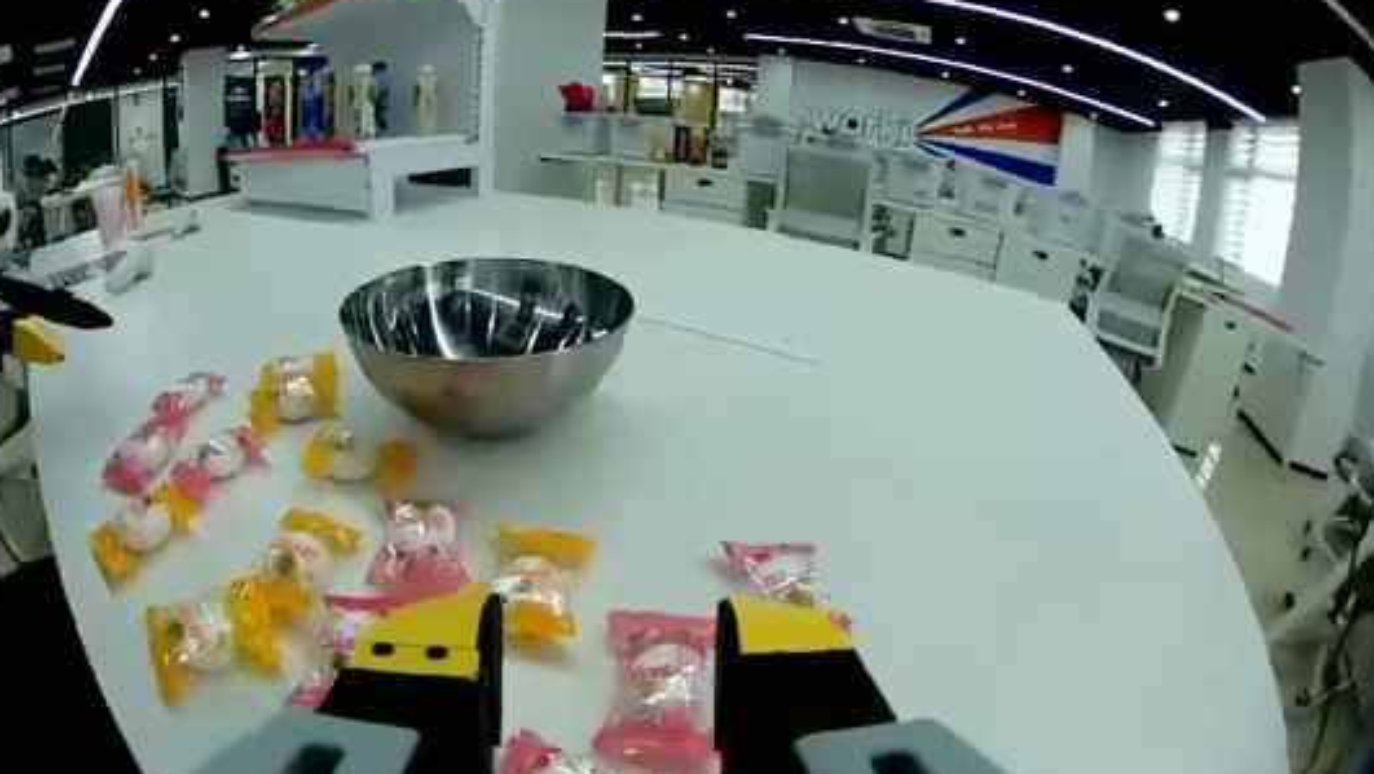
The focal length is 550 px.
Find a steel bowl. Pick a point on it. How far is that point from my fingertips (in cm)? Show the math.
Where the fingertips would meet: at (651, 559), depth ≈ 12.8 cm
Steel bowl: at (469, 319), depth ≈ 41.3 cm
Forward = object depth − fingertip depth = 41.3 − 12.8 = 28.5 cm
Right of the fingertips ≈ -11.7 cm
Down from the fingertips ≈ -6.9 cm
Distance = √(forward² + right² + down²) = √(28.5² + (-11.7)² + (-6.9)²) = 31.6 cm
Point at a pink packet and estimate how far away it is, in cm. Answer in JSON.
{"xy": [661, 720], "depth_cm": 16.8}
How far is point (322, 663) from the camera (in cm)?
17.2
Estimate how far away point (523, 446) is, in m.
0.36
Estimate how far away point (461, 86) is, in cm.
121.1
